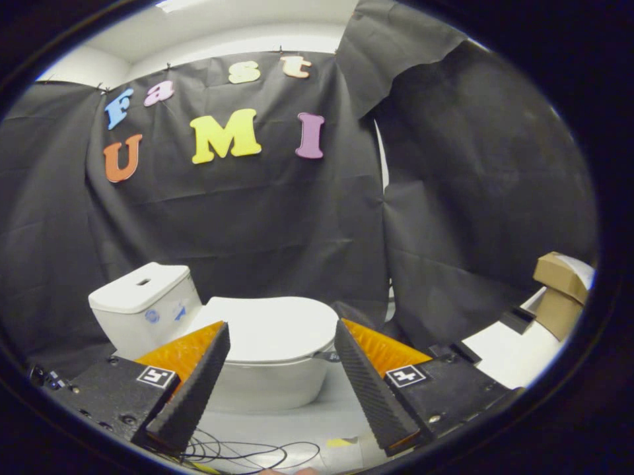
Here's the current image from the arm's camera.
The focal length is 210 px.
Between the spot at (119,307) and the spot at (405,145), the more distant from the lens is the spot at (405,145).
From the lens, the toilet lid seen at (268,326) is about 53.6 centimeters away.
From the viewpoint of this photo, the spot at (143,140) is 85.0 centimeters away.
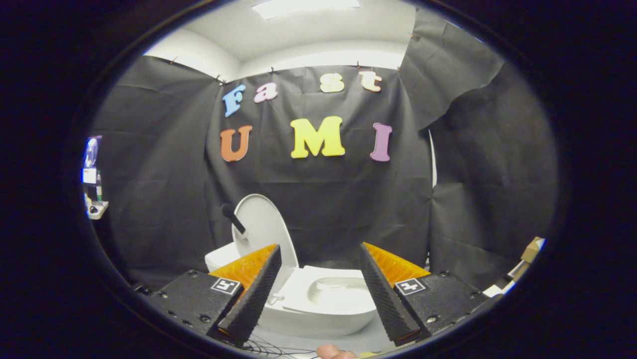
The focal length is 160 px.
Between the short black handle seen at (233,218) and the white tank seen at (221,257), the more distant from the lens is the white tank.
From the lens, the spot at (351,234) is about 117.5 centimeters away.
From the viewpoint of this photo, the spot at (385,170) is 109.8 centimeters away.
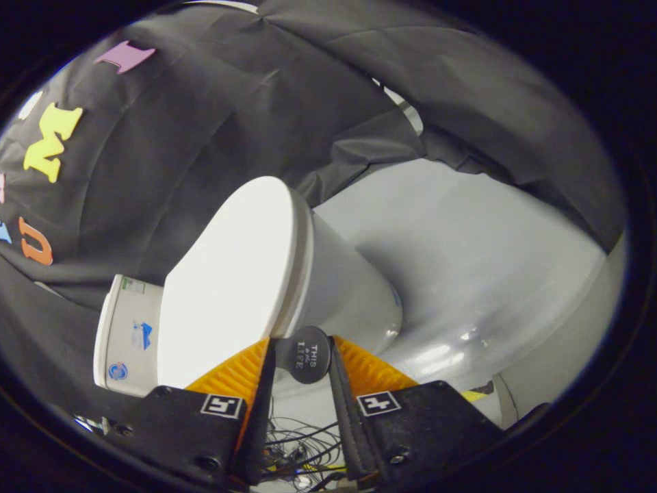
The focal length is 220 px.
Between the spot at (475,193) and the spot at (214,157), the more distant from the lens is the spot at (214,157).
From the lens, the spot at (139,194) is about 64.2 centimeters away.
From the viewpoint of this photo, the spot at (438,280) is 42.3 centimeters away.
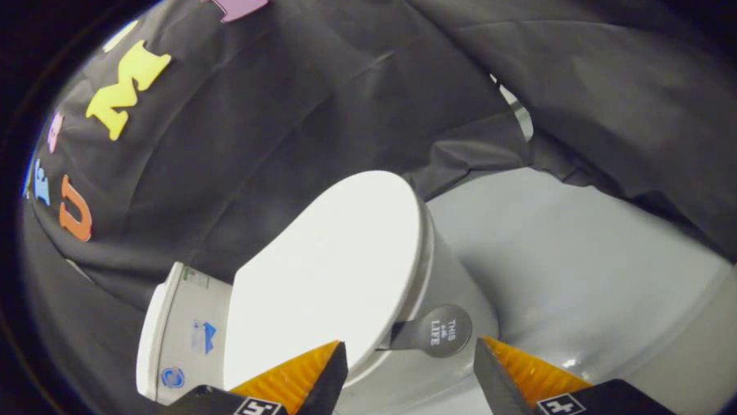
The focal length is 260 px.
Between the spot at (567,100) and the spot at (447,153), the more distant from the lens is the spot at (447,153).
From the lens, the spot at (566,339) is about 29.3 centimeters away.
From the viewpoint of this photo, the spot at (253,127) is 82.0 centimeters away.
